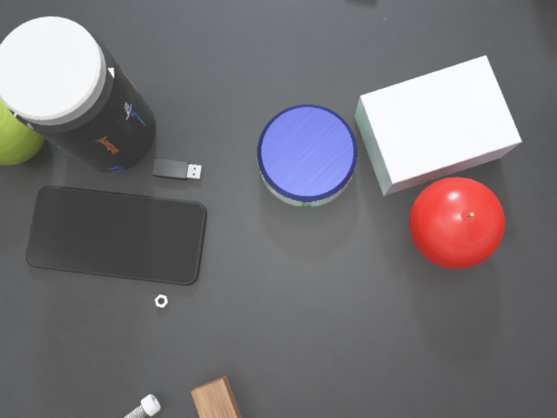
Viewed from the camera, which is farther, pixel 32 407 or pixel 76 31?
pixel 32 407

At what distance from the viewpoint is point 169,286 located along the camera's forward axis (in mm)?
495

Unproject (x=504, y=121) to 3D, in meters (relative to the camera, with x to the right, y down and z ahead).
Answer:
(0.182, -0.070, 0.457)

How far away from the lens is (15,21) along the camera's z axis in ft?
1.782

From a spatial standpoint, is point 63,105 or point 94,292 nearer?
point 63,105

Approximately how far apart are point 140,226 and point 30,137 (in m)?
0.117

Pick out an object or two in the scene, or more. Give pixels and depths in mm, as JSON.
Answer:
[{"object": "box", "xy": [435, 125], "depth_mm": 458}, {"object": "can", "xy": [307, 155], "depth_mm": 475}, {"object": "jar", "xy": [75, 94], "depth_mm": 374}, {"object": "phone", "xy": [117, 235], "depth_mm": 496}]

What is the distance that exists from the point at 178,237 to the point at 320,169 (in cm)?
13.6

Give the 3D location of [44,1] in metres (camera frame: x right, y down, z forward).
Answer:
(-0.224, -0.199, 0.546)

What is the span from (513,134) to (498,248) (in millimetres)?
100

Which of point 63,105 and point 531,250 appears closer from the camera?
point 63,105

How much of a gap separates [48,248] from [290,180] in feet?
0.722

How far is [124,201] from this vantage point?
501 mm

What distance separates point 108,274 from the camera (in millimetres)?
491

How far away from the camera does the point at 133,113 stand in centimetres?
44.7

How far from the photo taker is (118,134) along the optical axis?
440 millimetres

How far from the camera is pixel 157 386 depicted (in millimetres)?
481

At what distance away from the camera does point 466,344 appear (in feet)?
1.569
